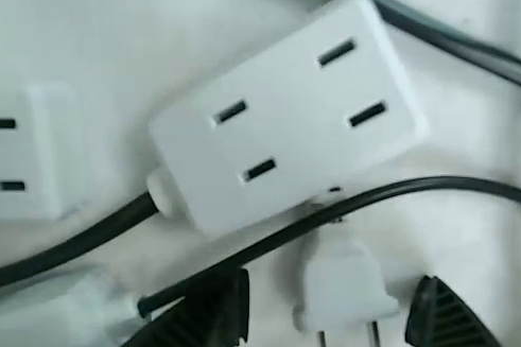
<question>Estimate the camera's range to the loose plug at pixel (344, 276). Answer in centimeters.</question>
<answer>11.3</answer>
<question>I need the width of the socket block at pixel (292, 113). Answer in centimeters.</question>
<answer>3.0</answer>
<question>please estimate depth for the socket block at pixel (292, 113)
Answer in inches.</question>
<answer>3.7</answer>
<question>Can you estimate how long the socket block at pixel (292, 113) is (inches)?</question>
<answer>2.0</answer>
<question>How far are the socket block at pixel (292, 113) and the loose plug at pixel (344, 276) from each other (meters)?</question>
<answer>0.041</answer>
